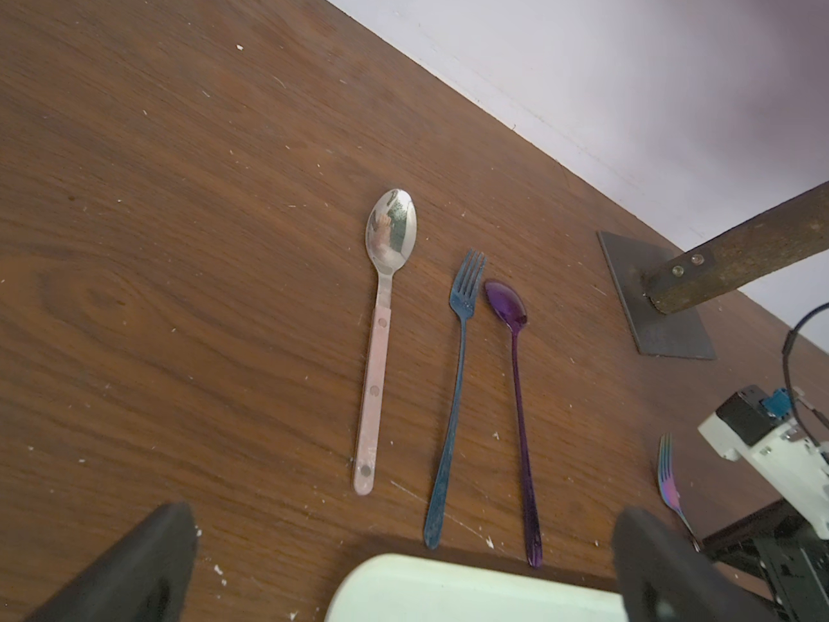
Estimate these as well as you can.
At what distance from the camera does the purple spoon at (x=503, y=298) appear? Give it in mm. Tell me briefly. Somewhere near 392 millimetres.
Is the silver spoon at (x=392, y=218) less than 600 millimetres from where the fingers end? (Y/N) Y
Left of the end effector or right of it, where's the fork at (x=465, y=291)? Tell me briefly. Looks like right.
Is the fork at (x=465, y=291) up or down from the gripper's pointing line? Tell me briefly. Move the gripper down.
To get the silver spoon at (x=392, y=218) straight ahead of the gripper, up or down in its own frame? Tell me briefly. Go down.
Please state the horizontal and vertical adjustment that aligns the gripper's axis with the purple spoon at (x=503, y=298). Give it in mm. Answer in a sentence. It's 95 millimetres to the right and 111 millimetres down in the gripper's frame.
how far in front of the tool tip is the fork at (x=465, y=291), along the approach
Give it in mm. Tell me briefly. 273 millimetres from the fingertips.
